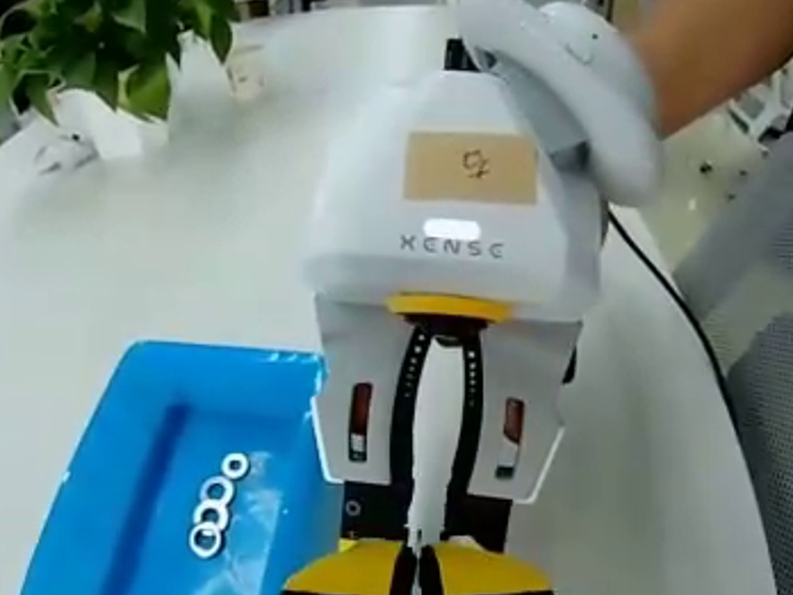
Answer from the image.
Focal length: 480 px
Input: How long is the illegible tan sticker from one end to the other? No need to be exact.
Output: 25 mm.
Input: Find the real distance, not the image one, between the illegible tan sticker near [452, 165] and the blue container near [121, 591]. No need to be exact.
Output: 247 mm.
